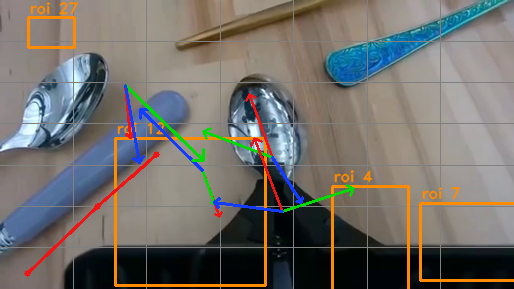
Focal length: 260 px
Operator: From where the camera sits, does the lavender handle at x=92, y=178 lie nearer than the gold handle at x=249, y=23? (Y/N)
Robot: Y
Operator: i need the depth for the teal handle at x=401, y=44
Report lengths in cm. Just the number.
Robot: 12.1
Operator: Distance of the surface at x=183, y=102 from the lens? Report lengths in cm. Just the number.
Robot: 11.5
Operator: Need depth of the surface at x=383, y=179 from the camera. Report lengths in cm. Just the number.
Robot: 10.9
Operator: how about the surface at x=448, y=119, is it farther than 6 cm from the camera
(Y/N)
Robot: Y
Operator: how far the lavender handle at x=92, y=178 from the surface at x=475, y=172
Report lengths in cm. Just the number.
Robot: 15.9
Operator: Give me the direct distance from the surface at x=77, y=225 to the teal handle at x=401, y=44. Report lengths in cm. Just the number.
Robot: 16.4
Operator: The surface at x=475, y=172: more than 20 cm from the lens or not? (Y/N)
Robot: N
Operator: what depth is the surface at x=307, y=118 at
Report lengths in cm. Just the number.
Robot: 11.6
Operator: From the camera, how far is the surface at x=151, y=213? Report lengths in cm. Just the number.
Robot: 10.7
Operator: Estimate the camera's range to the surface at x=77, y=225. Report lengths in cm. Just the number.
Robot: 10.6
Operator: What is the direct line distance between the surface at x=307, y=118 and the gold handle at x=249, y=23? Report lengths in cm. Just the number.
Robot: 5.5
